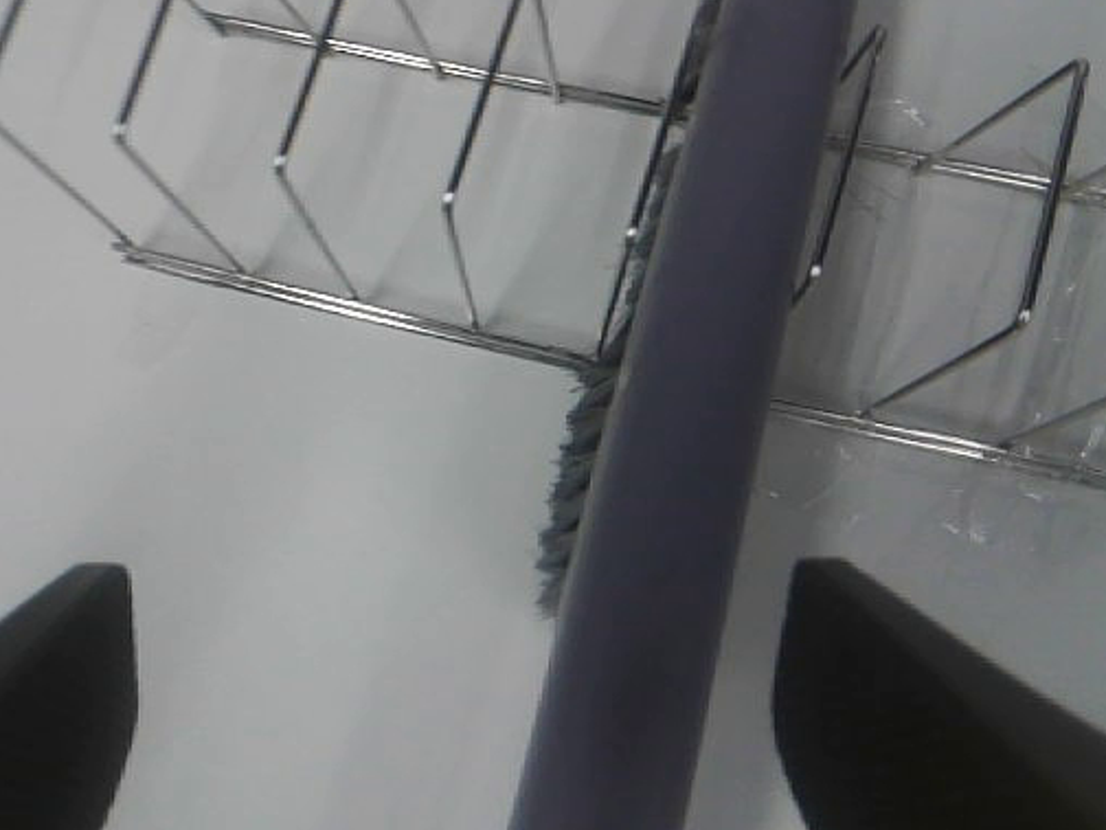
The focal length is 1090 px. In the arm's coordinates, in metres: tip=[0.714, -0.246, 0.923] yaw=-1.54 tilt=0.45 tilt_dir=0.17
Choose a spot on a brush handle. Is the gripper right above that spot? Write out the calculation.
Brush handle: at (613, 754)
Where the gripper would land: (483, 519)
Offset right in the picture ~ 0.023 m
Offset up in the picture ~ -0.030 m
Picture right, in the arm's axes = (cos(yaw), sin(yaw)) = (cos(-1.54), sin(-1.54)) = (0.031, -1.000)
Picture up, in the arm's axes = (-sin(yaw), cos(yaw)) = (1.000, 0.031)
Move = offset right * picture right + offset up * picture up = 0.023 * (0.031, -1.000) + (-0.030) * (1.000, 0.031) = (-0.029, -0.024) m
New position = tip + move = (0.714, -0.246) + (-0.029, -0.024) = (0.685, -0.270) m
Length of the move = sqrt((-0.029)**2 + (-0.024)**2) = 0.038 m
Lined up (within 0.02 m)? 0.038 >= 0.02, so no
